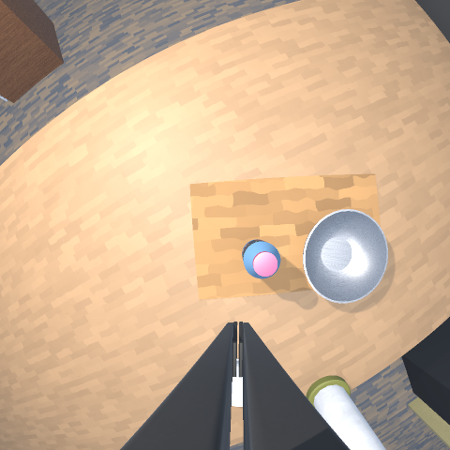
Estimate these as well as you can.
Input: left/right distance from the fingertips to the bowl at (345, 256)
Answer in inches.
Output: 7.5 in right.
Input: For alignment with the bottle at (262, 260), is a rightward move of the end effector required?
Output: Yes.
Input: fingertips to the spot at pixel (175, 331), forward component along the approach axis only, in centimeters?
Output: About 35.5 cm.
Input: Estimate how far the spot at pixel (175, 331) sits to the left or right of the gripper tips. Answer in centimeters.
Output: 11.6 cm left.
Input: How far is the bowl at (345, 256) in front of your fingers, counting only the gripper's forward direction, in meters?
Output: About 0.359 m.
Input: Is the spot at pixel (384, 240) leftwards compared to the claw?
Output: No.
